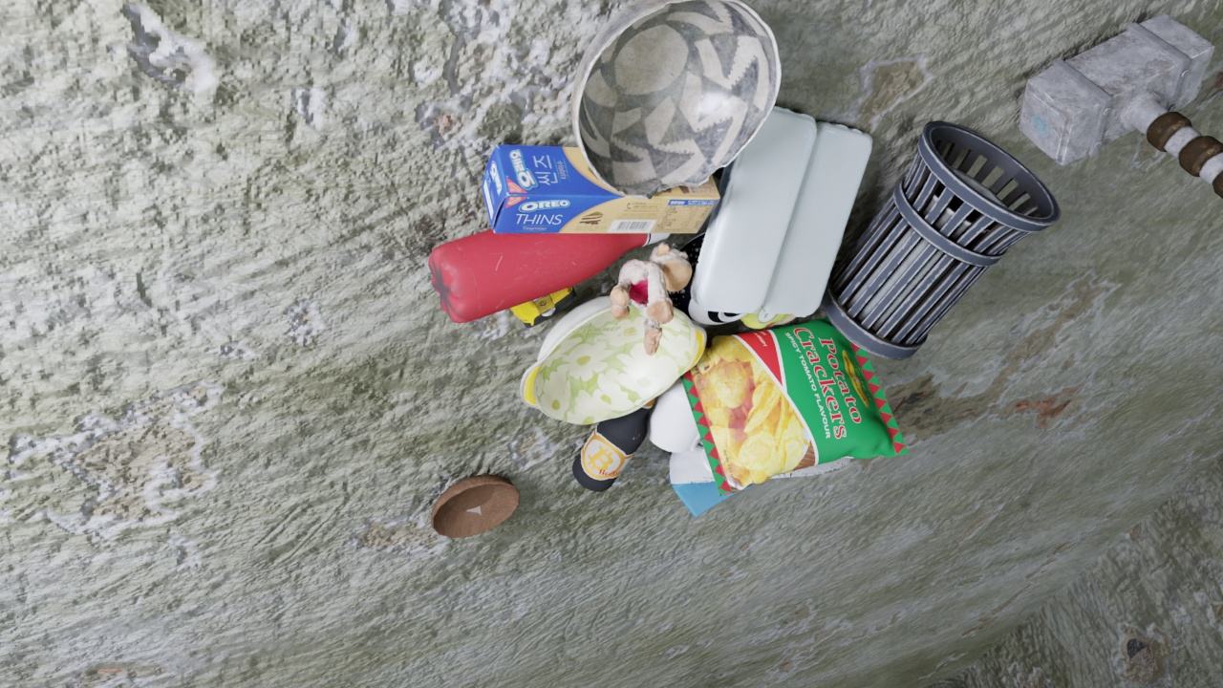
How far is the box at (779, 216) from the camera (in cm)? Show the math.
Edges: (785, 108), (713, 323)
Actual size across the line of sight ~ 23.1 cm
Apparent size = sqrt((785 - 713)**2 + (323 - 108)**2) = 227 px
Focal length ~ 880 px
Distance = focal length * actual size / apparent size = 880 * 23.1 / 227 = 89.6 cm
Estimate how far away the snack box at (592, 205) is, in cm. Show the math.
Edges: (482, 191), (718, 192)
Actual size across the line of sight ~ 21.1 cm
Apparent size = sqrt((718 - 482)**2 + (192 - 191)**2) = 236 px
Distance = focal length * actual size / apparent size = 880 * 21.1 / 236 = 78.7 cm
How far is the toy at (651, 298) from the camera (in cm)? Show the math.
Edges: (687, 255), (644, 346)
Actual size across the line of sight ~ 9.9 cm
Apparent size = sqrt((687 - 644)**2 + (346 - 255)**2) = 101 px
Distance = focal length * actual size / apparent size = 880 * 9.9 / 101 = 86.3 cm
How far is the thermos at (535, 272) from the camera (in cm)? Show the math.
Edges: (441, 307), (649, 237)
Actual size across the line of sight ~ 20.6 cm
Apparent size = sqrt((649 - 441)**2 + (307 - 237)**2) = 219 px
Distance = focal length * actual size / apparent size = 880 * 20.6 / 219 = 82.8 cm
